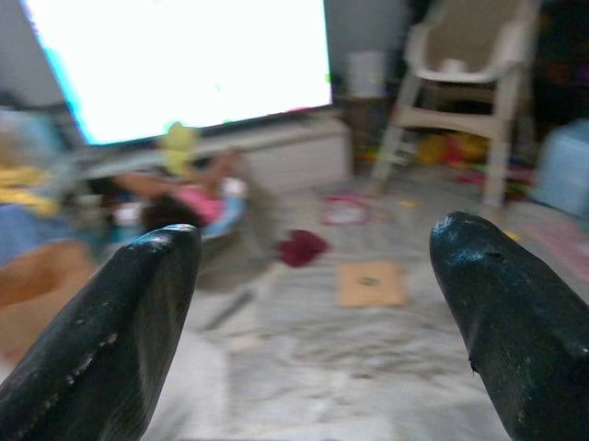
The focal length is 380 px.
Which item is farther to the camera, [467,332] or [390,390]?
[390,390]

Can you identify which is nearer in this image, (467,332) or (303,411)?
(467,332)

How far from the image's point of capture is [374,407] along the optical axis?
0.877 m

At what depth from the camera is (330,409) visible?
884mm

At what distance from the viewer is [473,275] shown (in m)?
0.078

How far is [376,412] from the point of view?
2.842 ft

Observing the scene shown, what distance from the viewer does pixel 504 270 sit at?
0.069 m

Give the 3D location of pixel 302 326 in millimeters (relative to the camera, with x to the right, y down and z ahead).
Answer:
(13, 315, 1094)

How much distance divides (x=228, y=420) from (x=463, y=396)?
21.88 inches

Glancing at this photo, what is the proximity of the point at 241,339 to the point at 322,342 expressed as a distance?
236 millimetres

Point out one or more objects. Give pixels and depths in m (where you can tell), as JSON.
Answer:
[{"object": "dark red cloth", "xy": [302, 246]}, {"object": "white high chair", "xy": [459, 87]}, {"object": "pinkish sheet", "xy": [345, 209]}, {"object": "pale marbled floor", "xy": [369, 367], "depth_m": 0.957}, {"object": "tan cardboard square", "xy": [371, 282]}, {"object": "large bright screen", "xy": [198, 63]}]

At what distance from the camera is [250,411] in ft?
2.964

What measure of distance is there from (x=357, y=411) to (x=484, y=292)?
3.009 ft

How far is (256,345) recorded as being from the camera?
41.69 inches

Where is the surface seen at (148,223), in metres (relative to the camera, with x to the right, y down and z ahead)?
(-0.414, 0.015, 1.043)

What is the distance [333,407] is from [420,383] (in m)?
0.218

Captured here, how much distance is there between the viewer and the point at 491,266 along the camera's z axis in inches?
2.83
